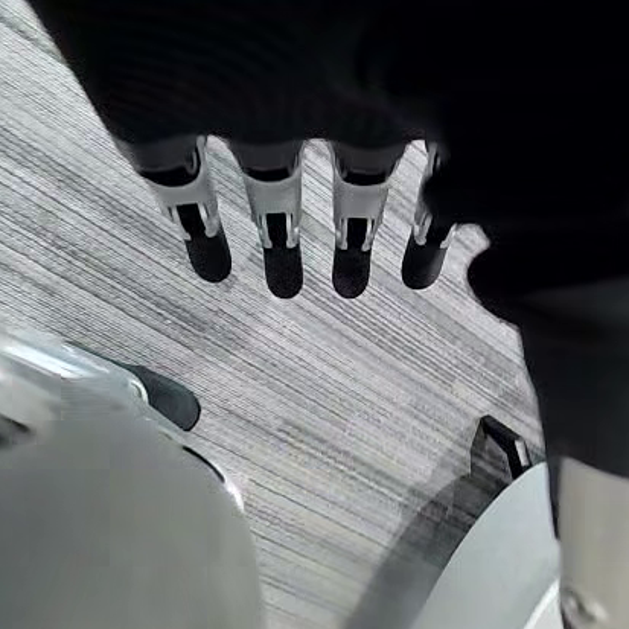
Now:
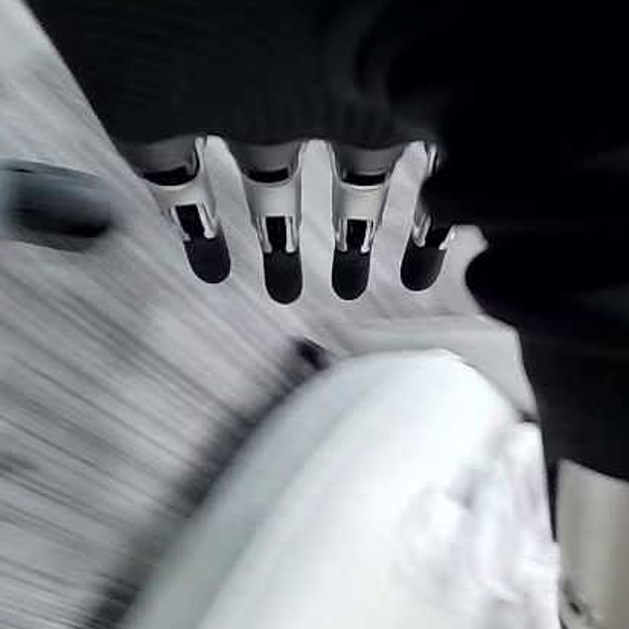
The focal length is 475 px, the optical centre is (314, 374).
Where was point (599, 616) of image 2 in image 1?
on the gripper
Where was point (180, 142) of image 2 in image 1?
on the gripper
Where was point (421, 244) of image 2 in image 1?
on the gripper
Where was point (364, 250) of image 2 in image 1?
on the gripper
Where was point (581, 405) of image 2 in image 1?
on the gripper
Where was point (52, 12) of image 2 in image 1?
on the gripper
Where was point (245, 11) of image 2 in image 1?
on the gripper
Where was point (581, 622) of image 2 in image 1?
on the gripper
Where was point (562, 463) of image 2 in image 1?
on the gripper
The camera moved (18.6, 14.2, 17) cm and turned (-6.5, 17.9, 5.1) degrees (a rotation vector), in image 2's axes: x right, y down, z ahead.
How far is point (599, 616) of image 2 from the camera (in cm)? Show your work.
Match in image 1: it moves with the camera, so can't triangulate
Depth by eye ≈ 8.3 cm
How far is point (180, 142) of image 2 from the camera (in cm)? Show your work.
Match in image 1: it moves with the camera, so can't triangulate
Depth by eye ≈ 9.5 cm
